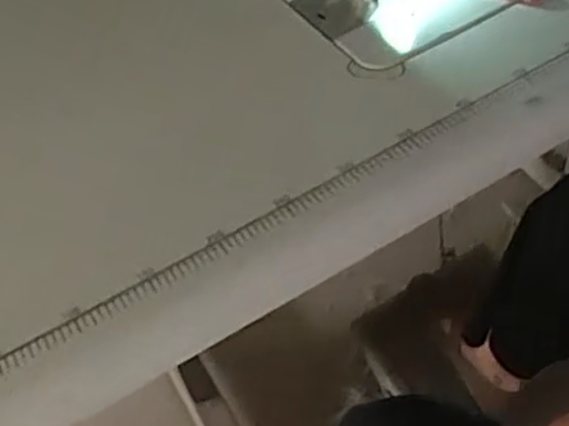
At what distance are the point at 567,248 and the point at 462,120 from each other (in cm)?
30.6

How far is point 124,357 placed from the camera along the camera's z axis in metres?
0.453

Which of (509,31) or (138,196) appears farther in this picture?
(138,196)

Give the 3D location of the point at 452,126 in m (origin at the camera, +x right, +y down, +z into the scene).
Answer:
(0.115, -0.060, 0.522)

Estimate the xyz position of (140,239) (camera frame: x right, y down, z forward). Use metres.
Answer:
(-0.185, 0.034, 0.955)

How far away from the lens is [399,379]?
1.051m

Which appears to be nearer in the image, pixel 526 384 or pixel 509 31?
pixel 509 31

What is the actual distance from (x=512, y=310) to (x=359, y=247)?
1.192ft

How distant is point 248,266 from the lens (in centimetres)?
47.9

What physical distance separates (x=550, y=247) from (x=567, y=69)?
272 millimetres

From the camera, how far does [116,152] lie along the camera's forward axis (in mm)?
897

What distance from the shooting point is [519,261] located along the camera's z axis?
2.561ft

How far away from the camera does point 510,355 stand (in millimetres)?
862

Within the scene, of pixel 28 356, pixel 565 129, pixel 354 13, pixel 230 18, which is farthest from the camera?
pixel 230 18

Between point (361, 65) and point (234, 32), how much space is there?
30.0cm

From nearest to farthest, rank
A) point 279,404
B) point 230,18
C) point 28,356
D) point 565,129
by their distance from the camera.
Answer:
point 28,356 < point 565,129 < point 230,18 < point 279,404

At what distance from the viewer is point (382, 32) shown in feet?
1.952

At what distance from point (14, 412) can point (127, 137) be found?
50.2 cm

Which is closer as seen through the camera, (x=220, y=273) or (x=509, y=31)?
(x=220, y=273)

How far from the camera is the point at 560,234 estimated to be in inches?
29.99

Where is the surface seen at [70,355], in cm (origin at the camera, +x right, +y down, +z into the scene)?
(-12.8, 8.5, 44.2)

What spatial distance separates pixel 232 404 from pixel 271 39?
55.4 cm

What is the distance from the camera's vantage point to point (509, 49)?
564 millimetres
